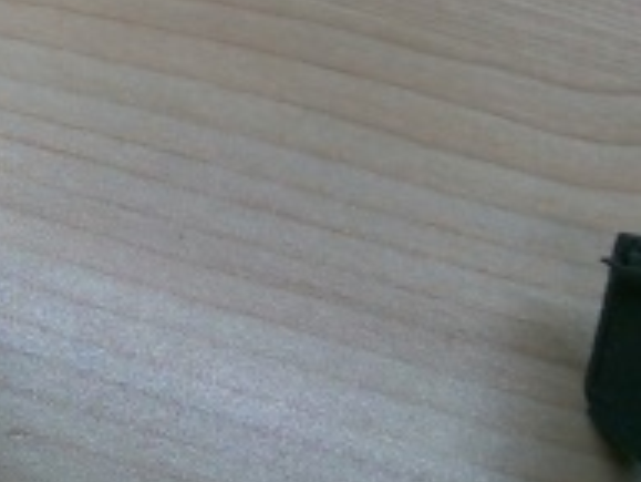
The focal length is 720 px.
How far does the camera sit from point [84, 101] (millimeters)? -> 113
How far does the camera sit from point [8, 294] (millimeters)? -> 99
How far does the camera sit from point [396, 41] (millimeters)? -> 128
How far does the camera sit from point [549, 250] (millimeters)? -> 116
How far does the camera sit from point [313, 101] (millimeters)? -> 120
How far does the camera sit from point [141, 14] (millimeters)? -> 122
